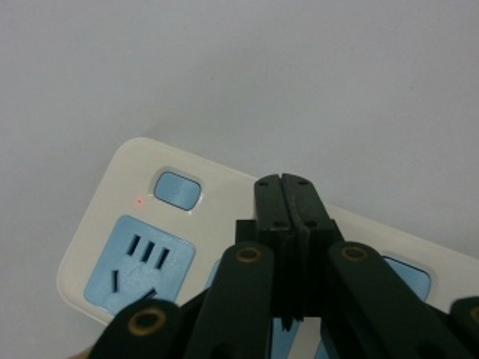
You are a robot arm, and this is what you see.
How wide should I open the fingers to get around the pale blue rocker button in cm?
1.1 centimetres

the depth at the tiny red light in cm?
12.6 centimetres

